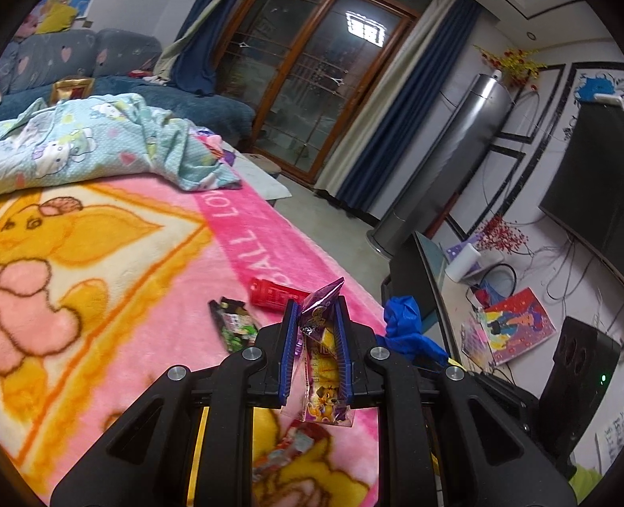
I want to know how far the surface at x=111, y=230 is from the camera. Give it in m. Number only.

0.23

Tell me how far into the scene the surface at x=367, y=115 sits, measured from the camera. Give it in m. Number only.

1.76

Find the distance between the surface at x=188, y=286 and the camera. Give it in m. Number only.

0.25

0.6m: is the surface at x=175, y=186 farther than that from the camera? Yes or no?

No

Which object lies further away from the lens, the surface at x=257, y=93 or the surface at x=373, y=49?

surface at x=257, y=93

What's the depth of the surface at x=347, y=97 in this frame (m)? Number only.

2.01

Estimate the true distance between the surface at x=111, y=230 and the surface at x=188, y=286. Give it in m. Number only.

0.13

